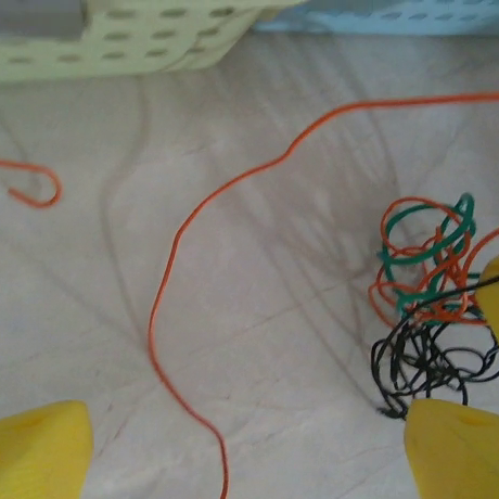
gripper right or left of the yellow basket located at 133,37?
right
If the yellow basket located at 133,37 marks the destination, how far should the blue basket located at 357,16 travel left/right, up/down and forward/back as the camera sees it? Report lengths in inches.
left by 3.2 in; down by 1.3 in; back by 1.9 in
